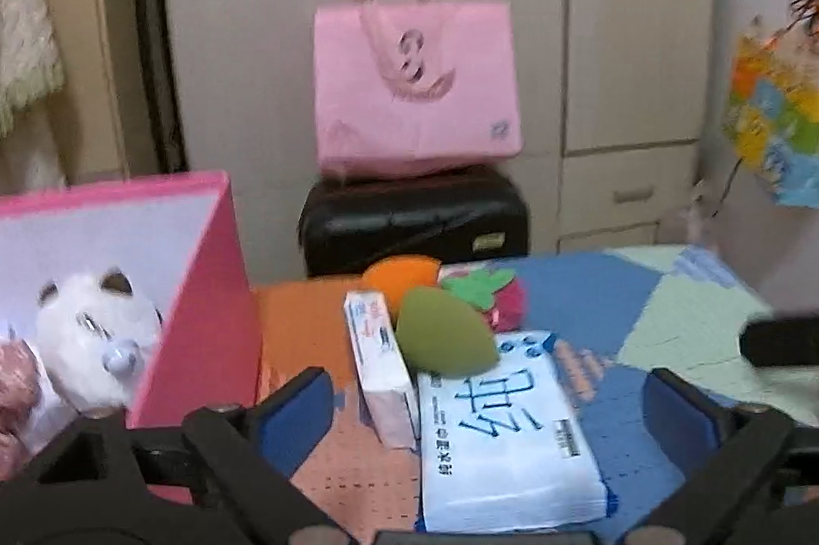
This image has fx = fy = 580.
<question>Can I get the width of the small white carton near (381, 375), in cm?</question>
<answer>2.3 cm</answer>
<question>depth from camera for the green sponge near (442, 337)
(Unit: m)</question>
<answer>0.280 m</answer>
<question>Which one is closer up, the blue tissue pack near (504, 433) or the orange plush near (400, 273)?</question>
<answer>the blue tissue pack</answer>
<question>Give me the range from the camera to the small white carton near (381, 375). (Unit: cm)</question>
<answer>25.4 cm</answer>
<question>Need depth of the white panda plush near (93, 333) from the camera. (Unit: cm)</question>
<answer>23.3 cm</answer>
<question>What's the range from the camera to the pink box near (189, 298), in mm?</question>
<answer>198 mm</answer>
